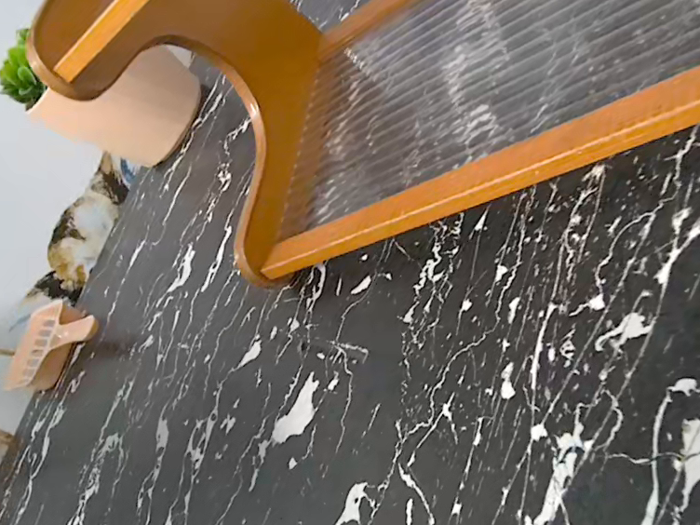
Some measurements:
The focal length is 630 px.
When you look at this picture and think about how far things are from the camera, which would you say is nearer, the spot at column 51, row 7 or the spot at column 53, row 329?
spot at column 51, row 7
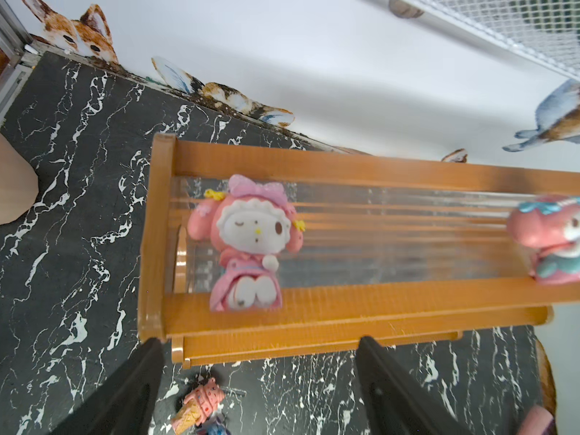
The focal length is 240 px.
When you look at this picture and think about how far things are from the camera, which would you say is nearer, the spot at column 322, row 81 or the spot at column 349, row 38?
spot at column 349, row 38
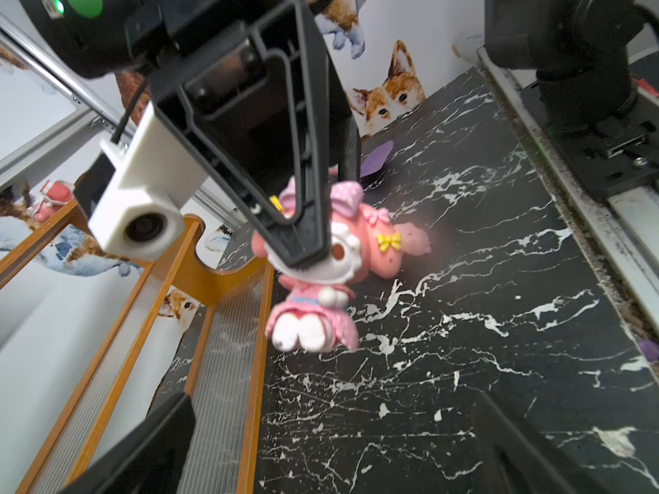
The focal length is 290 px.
When you look at this picture and think about how far things are from the camera, which would you say is nearer, the spot at column 606, row 192 or the spot at column 113, row 236?
spot at column 113, row 236
